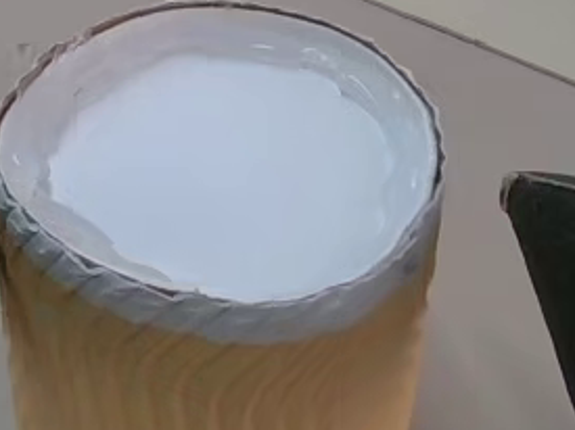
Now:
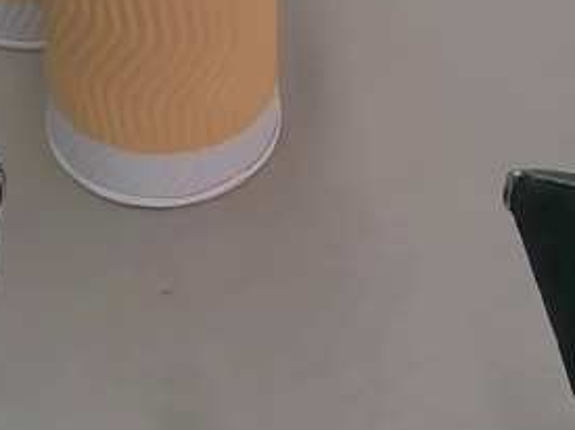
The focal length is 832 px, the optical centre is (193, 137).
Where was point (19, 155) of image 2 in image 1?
out of view
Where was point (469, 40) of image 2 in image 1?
out of view
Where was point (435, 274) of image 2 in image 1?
out of view
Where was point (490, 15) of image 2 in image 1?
out of view
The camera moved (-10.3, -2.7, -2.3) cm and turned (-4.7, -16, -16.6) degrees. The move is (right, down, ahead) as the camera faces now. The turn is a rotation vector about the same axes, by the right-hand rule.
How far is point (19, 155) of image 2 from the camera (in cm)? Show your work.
Same point in image 1: out of view, so can't triangulate
Estimated depth: about 23.3 cm
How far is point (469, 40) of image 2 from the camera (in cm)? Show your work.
Same point in image 1: out of view, so can't triangulate
Estimated depth: about 26.9 cm
